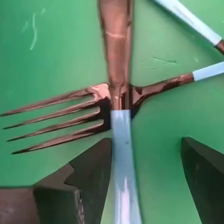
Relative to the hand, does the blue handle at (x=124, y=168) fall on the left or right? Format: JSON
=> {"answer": "left"}
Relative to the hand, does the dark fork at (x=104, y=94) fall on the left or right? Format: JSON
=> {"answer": "left"}
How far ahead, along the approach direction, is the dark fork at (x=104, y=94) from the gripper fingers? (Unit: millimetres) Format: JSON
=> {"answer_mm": 6}
